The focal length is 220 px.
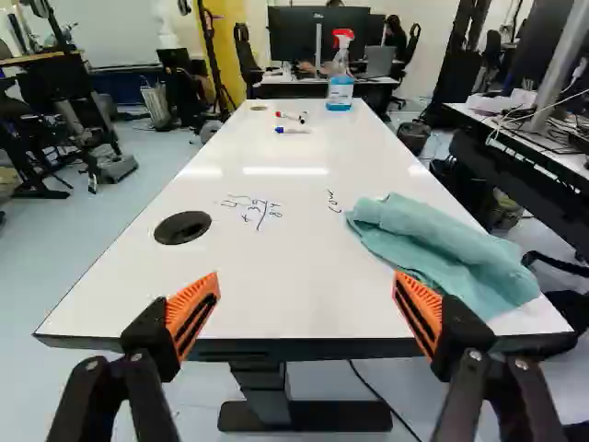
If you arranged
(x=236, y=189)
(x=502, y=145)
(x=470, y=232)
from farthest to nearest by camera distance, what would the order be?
(x=502, y=145), (x=236, y=189), (x=470, y=232)

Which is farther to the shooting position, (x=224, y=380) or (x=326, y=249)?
(x=224, y=380)

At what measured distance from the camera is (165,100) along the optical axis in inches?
121.99

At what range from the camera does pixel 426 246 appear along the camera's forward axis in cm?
30.5

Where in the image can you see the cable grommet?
(182,228)

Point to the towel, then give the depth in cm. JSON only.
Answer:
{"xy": [443, 250], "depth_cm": 28.6}

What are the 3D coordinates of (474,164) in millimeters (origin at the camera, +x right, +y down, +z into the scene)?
(719, -278, 915)

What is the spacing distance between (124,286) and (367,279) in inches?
12.33

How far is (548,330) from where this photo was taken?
23.1 centimetres

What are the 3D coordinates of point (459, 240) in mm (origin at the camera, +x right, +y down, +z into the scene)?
(195, 13, 273)

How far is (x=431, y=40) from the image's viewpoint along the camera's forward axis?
11.961 feet

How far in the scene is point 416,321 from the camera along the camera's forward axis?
0.141 m

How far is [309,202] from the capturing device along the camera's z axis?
0.427 m

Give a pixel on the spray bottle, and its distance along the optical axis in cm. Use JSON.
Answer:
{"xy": [339, 90], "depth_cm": 89.8}

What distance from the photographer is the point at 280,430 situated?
2.259 feet

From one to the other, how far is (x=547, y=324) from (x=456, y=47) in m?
3.714

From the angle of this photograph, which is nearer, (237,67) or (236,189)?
(236,189)

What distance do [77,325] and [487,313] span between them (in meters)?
0.456

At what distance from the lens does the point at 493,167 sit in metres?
0.811

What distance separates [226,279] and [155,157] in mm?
2752

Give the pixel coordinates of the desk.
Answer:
(276,312)
